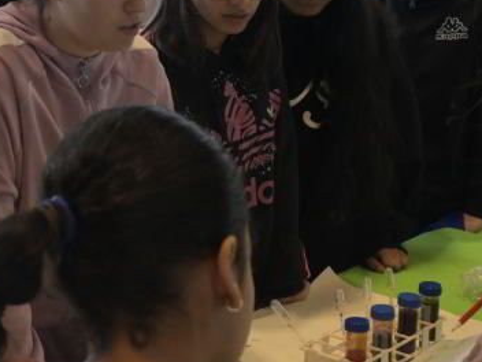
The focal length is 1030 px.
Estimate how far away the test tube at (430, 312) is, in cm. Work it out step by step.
Edge pixels: (428, 280), (433, 342)
Physical size ≈ 9.1 cm
Size in the image = sqrt((433 - 428)^2 + (342 - 280)^2) = 62 px
Distance = focal length * physical size / size in the image = 1030 * 9.1 / 62 = 151.2 cm
